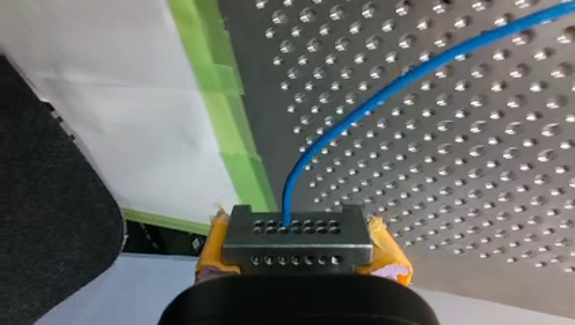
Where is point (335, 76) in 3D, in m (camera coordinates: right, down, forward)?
(0.032, -0.067, 0.279)

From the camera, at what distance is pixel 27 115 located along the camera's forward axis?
48.6 centimetres

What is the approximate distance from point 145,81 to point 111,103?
0.074m

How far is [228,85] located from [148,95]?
0.321 ft

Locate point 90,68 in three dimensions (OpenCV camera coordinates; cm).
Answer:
(-19.2, -10.2, 39.6)

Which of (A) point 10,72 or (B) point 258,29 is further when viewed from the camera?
(A) point 10,72

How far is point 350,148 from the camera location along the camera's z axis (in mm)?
318

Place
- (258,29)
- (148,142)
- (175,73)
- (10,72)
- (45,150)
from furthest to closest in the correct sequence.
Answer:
(45,150) → (10,72) → (148,142) → (175,73) → (258,29)

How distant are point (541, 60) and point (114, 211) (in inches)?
18.90

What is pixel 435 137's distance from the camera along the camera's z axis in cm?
28.1

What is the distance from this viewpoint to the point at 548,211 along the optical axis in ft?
0.939

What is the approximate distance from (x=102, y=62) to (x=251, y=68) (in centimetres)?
16.6

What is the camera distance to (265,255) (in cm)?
11.2

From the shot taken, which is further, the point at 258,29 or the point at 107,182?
the point at 107,182

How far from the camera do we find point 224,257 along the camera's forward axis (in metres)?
0.113

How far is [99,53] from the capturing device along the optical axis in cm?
37.2

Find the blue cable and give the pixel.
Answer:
(379, 95)

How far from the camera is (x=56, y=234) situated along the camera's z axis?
20.22 inches
